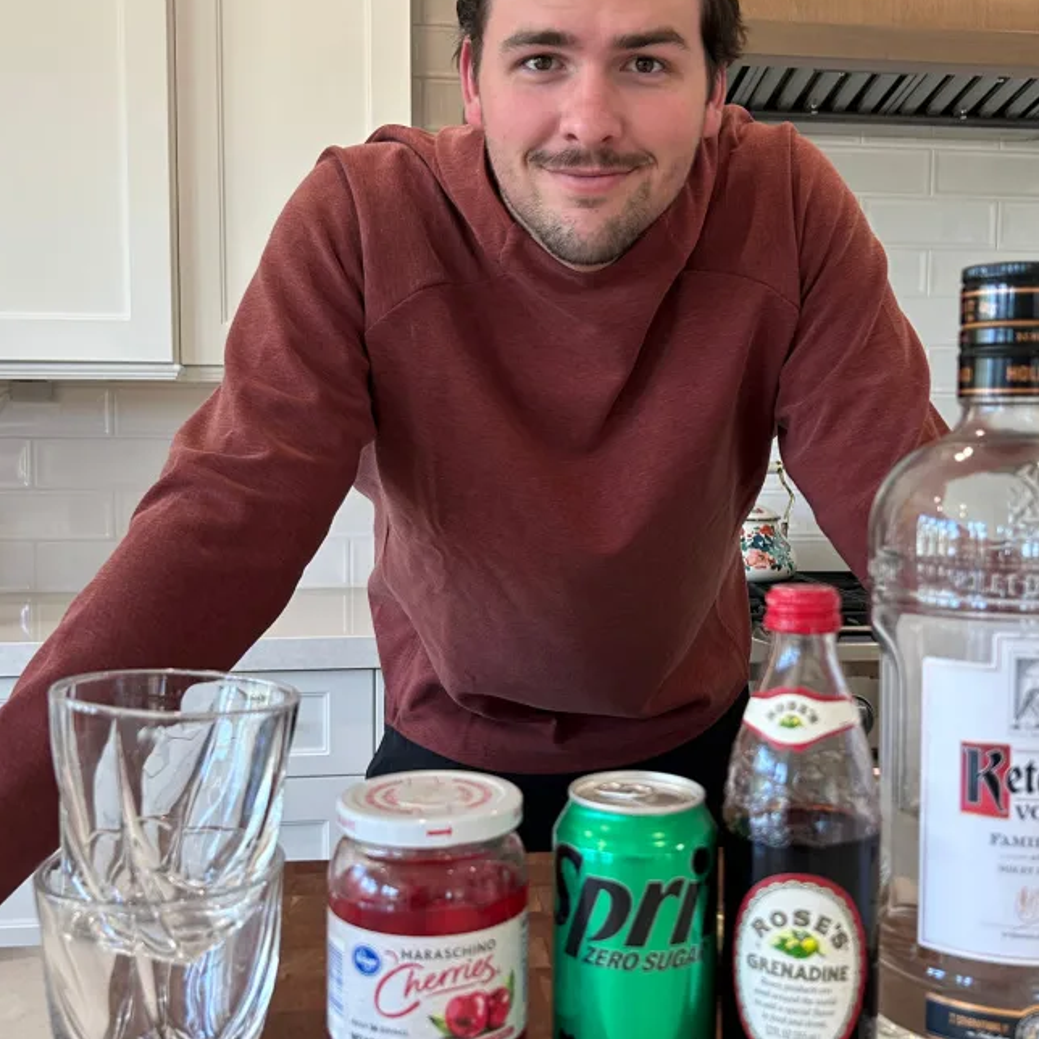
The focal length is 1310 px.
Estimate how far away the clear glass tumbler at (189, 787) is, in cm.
55.8
